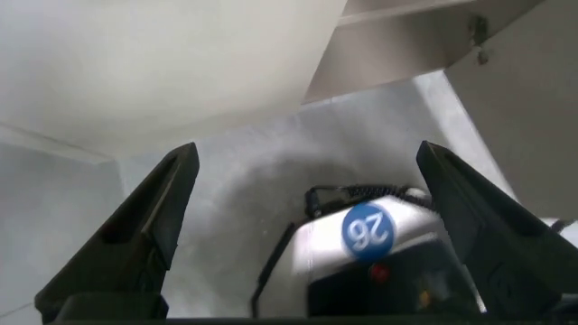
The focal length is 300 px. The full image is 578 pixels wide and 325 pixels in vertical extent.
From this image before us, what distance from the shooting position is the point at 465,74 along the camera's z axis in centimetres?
68.5

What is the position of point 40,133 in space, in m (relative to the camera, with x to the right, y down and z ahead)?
(-0.324, -0.044, 0.373)

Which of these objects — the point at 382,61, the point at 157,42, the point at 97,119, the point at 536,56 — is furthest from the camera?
the point at 382,61

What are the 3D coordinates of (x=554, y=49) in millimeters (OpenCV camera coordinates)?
(449, -200, 489)

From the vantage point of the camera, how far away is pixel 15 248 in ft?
1.158

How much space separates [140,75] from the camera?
1.045 feet

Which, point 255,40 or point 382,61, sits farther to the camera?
point 382,61

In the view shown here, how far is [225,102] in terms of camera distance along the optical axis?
1.584ft

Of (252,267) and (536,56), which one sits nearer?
(536,56)

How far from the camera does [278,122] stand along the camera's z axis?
0.771m

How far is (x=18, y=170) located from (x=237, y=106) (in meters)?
0.322

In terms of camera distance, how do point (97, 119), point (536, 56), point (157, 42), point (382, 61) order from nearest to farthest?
point (157, 42)
point (97, 119)
point (536, 56)
point (382, 61)

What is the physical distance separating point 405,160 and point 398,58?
28.4 centimetres

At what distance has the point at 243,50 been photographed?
1.076 feet

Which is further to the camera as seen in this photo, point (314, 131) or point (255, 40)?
point (314, 131)

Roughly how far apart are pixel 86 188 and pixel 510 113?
0.861 m

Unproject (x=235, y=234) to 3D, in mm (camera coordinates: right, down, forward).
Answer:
(-137, 169, 736)

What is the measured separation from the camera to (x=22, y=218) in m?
0.371

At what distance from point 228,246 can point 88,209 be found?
32.1cm

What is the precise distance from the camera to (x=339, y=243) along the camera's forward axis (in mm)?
509

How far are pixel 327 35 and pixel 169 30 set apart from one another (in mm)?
192

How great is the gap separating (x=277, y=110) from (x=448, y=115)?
0.540 m

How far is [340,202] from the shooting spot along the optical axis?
53.8cm
